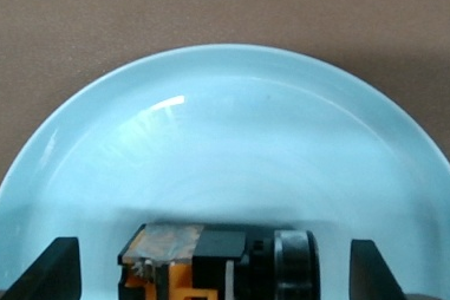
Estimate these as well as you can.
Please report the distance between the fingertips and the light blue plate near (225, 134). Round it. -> 5 cm
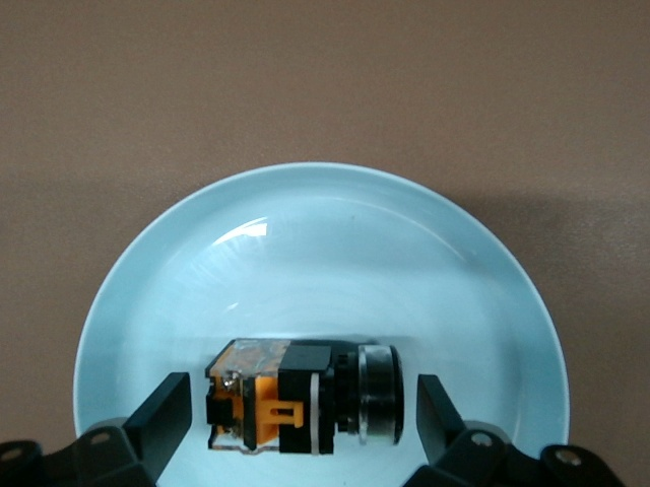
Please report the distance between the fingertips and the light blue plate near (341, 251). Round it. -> 6 cm
